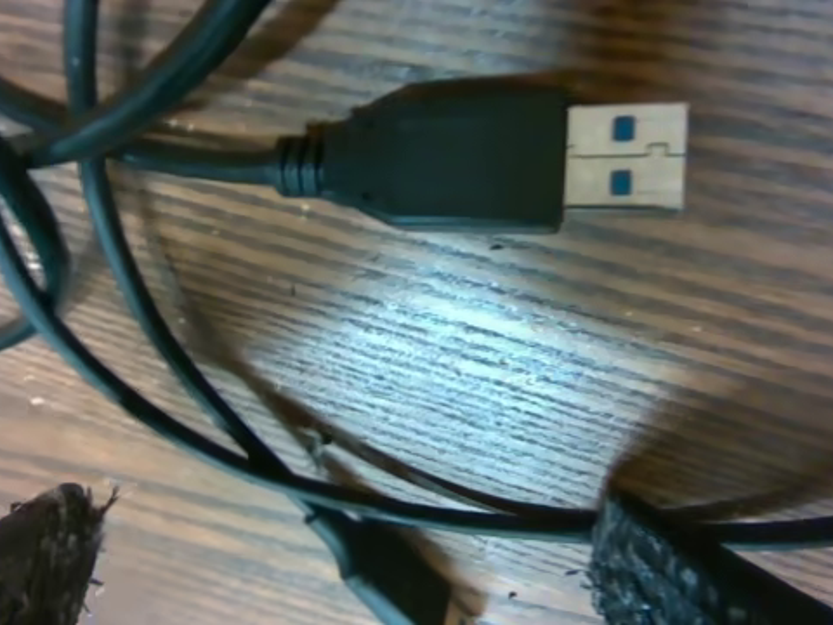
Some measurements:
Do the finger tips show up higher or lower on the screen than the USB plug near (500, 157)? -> lower
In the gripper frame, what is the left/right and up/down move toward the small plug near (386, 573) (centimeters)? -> right 0.7 and down 2.5
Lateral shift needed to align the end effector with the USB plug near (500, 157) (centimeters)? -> right 1.7
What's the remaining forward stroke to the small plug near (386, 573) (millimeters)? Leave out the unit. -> 10
